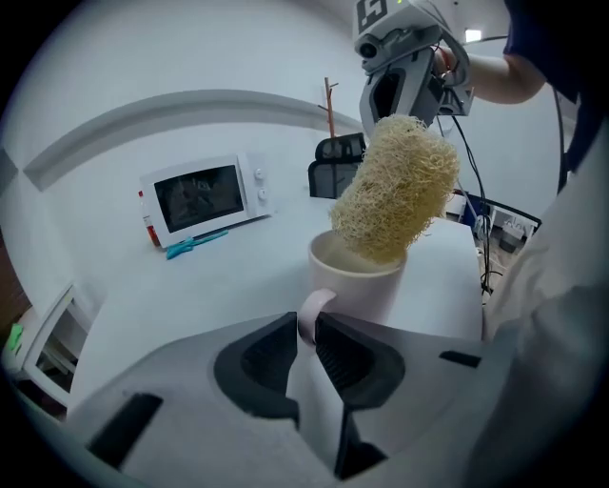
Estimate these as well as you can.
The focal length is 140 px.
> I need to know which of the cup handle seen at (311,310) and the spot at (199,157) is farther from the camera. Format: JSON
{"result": "spot at (199,157)"}
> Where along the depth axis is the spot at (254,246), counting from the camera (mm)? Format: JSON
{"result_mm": 343}
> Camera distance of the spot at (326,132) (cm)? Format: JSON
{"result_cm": 109.7}
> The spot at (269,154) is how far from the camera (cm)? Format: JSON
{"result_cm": 88.2}
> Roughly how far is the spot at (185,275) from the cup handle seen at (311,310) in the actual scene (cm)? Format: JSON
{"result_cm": 29.3}
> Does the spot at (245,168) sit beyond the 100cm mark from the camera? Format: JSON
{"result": false}
